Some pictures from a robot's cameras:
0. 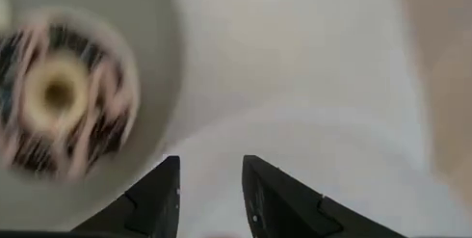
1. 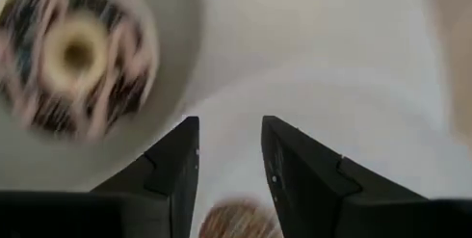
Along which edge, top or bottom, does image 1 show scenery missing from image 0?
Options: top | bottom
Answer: bottom
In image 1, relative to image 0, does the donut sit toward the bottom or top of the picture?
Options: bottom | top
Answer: top
